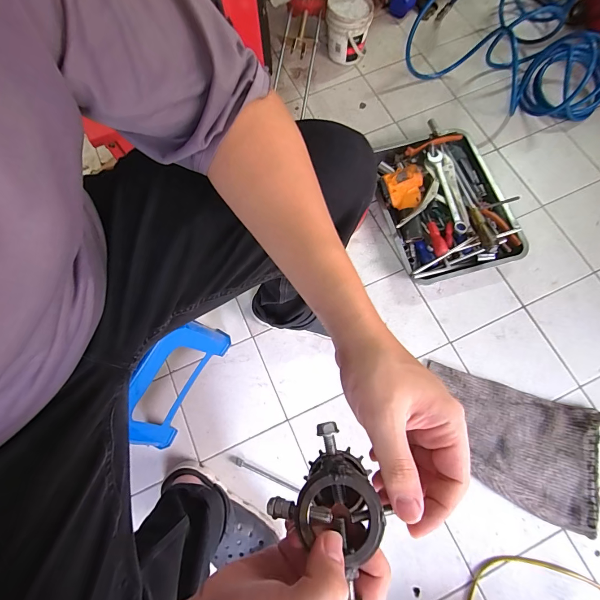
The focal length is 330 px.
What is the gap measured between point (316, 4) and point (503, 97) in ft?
1.915

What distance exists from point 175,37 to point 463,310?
75.3 cm

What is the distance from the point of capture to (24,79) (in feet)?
0.524

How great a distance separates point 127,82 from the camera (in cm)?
20.0

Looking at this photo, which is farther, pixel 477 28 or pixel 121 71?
pixel 477 28

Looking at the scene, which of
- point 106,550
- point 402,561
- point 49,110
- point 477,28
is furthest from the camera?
point 477,28

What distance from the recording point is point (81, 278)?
0.286 m

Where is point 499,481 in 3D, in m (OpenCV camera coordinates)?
(0.391, 0.357, 0.653)

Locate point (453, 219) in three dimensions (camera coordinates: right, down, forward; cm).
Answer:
(34.8, -18.1, 75.4)

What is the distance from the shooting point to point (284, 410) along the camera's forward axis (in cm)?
71.1

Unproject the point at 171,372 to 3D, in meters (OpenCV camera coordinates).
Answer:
(-0.285, 0.161, 0.739)

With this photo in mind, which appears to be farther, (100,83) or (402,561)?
(402,561)

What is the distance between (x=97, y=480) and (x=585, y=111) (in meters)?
1.345

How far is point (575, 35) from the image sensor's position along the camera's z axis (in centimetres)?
86.7

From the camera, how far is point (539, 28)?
1.019m

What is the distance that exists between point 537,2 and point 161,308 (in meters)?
1.518

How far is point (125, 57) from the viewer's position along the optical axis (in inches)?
7.53

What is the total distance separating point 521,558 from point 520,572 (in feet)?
0.079

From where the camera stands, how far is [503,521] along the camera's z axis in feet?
2.108

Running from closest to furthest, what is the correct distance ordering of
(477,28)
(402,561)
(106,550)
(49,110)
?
(49,110) → (106,550) → (402,561) → (477,28)

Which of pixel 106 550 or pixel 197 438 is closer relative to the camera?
pixel 106 550

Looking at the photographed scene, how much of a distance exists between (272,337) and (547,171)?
0.842 m

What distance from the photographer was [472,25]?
1.025 meters
